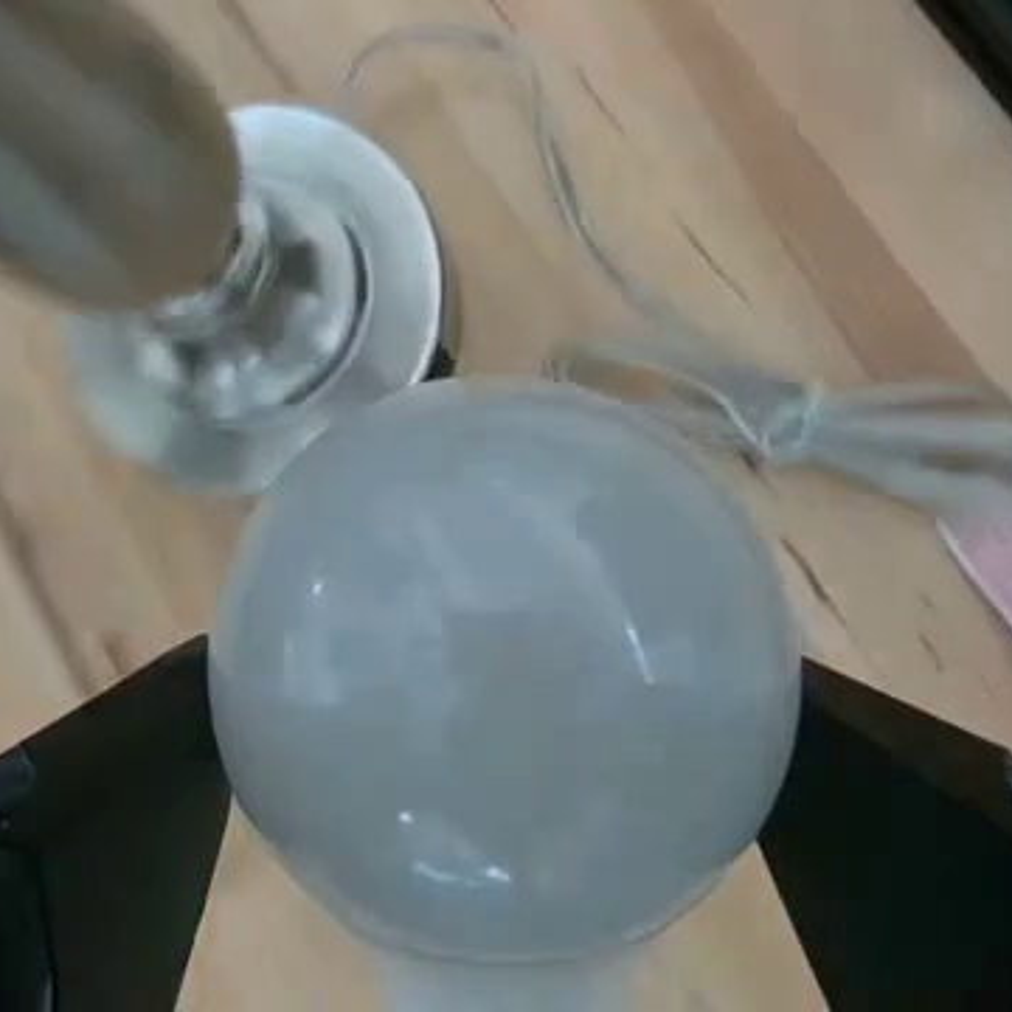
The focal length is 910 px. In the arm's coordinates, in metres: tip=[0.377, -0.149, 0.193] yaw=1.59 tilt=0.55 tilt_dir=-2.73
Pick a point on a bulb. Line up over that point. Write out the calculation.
Bulb: pixel (504, 687)
Where the gripper would land: (488, 665)
Gap right in the picture ≈ 0.006 m
Gap up in the picture ≈ -0.001 m
Picture right, in the arm's axes = (cos(yaw), sin(yaw)) = (cos(1.59), sin(1.59)) = (-0.019, 1.000)
Picture up, in the arm's axes = (-sin(yaw), cos(yaw)) = (-1.000, -0.019)
Move = gap right · picture right + gap up · picture up = 0.006 · (-0.019, 1.000) + (-0.001) · (-1.000, -0.019) = (0.001, 0.006) m
New position = tip + move = (0.377, -0.149) + (0.001, 0.006) = (0.378, -0.143) m
Distance to move = √(0.001² + 0.006²) = 0.006 m
Lined up already (within 0.02 m)? 0.006 < 0.02, so yes
